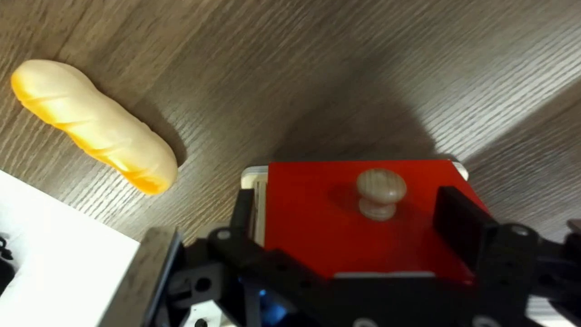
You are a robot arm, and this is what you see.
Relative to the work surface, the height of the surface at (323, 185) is thirty-three millimetres.
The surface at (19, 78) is twenty-three millimetres above the work surface.
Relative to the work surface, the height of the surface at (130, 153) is twenty-five millimetres.
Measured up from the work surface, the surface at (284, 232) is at seventy-one millimetres.
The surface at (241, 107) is zero millimetres above the work surface.
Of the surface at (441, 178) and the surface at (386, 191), the surface at (441, 178) is lower.
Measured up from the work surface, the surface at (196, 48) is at zero millimetres.
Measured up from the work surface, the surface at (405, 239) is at seventy-six millimetres.
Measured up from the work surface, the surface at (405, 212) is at fifty-seven millimetres.
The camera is one hundred eighty-two millimetres above the work surface.
